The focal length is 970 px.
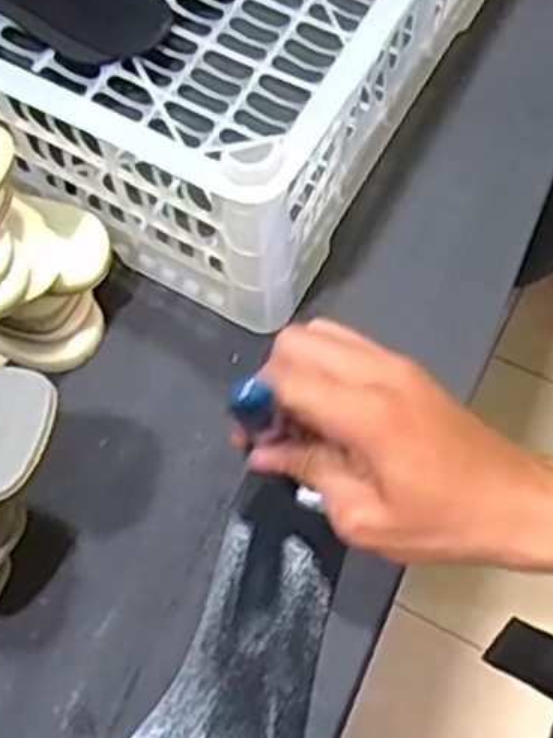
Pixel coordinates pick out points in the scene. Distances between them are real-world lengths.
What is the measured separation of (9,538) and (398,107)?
0.335m

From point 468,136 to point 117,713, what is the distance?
1.202 feet

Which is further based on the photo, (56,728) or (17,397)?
(56,728)

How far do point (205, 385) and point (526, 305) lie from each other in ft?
3.325

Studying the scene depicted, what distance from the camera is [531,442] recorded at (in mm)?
1381

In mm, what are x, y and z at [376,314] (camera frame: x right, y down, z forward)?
(57, -31, 550)

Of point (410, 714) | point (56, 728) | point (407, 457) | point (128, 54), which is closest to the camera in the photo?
point (407, 457)

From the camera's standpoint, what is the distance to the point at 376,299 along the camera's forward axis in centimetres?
54.8

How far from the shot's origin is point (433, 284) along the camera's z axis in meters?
0.549

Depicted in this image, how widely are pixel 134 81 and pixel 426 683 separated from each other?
925 mm

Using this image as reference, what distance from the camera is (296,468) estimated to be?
0.435m

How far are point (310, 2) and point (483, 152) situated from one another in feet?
0.510

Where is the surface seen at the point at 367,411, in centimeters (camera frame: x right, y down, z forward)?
(3.7, 1.7, 40.0)

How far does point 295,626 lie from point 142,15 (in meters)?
0.381

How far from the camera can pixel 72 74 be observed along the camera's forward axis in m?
0.591

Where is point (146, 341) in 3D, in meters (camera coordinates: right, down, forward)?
(-0.071, -0.015, 0.530)

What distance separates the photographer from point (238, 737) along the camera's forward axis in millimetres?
456

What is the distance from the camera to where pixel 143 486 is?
503mm

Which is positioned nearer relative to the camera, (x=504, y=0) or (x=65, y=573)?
(x=65, y=573)

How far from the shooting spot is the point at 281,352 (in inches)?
16.66

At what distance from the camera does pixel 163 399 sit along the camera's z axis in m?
0.518

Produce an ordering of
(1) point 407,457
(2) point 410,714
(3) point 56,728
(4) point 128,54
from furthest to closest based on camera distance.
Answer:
(2) point 410,714
(4) point 128,54
(3) point 56,728
(1) point 407,457

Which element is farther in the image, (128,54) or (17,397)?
(128,54)
